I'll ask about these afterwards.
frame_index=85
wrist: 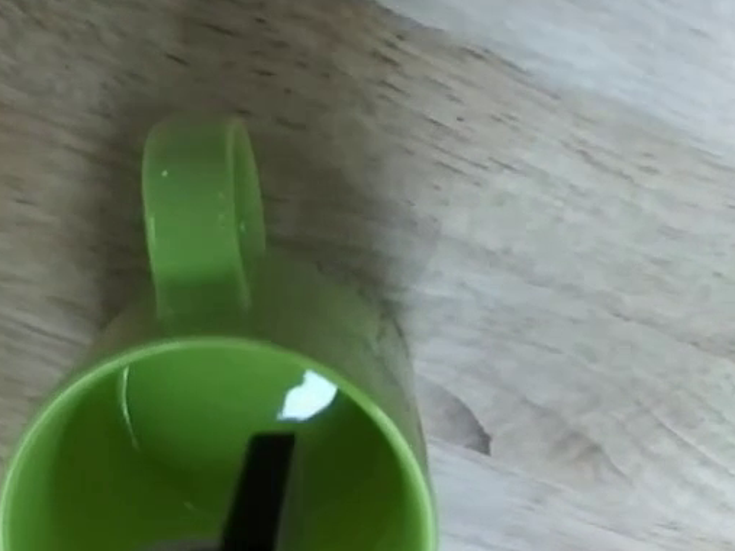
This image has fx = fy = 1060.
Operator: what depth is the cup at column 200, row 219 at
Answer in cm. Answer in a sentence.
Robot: From the viewpoint of this photo, the cup at column 200, row 219 is 20.3cm away.
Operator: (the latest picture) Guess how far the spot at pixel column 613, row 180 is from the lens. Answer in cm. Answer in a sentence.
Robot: Seen from the camera, the spot at pixel column 613, row 180 lies at a depth of 28.4cm.
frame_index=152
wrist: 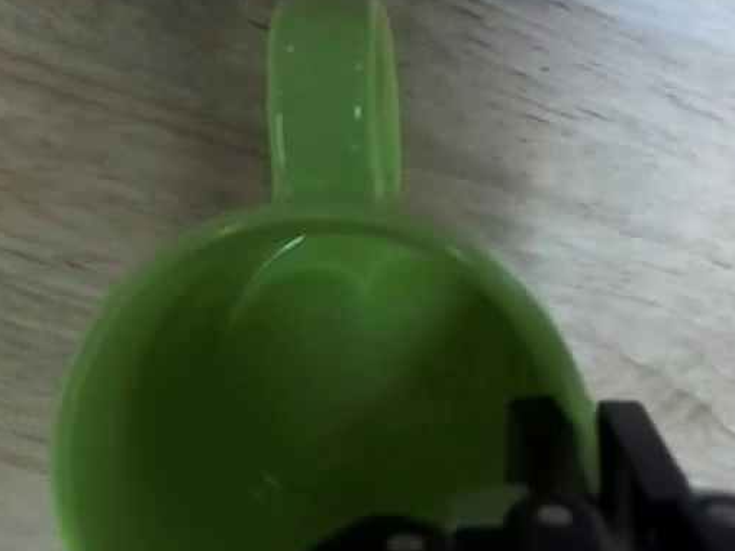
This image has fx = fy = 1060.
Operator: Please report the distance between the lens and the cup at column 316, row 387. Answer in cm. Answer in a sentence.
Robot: The cup at column 316, row 387 lies at roughly 23.5cm from the camera.
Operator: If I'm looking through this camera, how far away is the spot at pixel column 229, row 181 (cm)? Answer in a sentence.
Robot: Relative to the camera, the spot at pixel column 229, row 181 sits at a depth of 28.0cm.
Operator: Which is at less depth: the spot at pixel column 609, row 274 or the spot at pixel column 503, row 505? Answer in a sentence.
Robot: Comparing the spot at pixel column 609, row 274 with the spot at pixel column 503, row 505, the nearer to the camera is the spot at pixel column 503, row 505.
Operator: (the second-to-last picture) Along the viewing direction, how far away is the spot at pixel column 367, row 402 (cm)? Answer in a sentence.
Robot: The depth of the spot at pixel column 367, row 402 is 19.7cm.
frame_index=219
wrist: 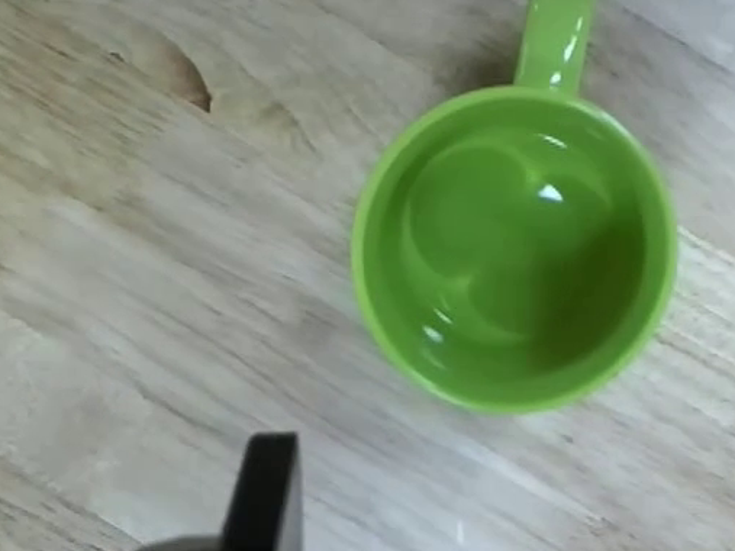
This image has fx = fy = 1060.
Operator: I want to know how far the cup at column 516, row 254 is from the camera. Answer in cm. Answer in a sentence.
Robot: The range from the camera to the cup at column 516, row 254 is 36.0cm.
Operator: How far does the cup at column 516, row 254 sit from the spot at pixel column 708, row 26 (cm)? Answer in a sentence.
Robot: The Euclidean distance from the spot at pixel column 708, row 26 to the cup at column 516, row 254 measures 9.9cm.
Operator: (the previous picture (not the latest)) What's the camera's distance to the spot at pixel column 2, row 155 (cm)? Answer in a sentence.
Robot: The camera sees the spot at pixel column 2, row 155 at a depth of 27.9cm.
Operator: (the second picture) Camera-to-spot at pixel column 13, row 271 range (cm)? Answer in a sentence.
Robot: The picture puts the spot at pixel column 13, row 271 at a depth of 28.2cm.
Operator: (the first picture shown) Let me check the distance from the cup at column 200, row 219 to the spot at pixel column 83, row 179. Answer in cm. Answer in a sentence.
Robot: The cup at column 200, row 219 and the spot at pixel column 83, row 179 are 9.1cm apart.
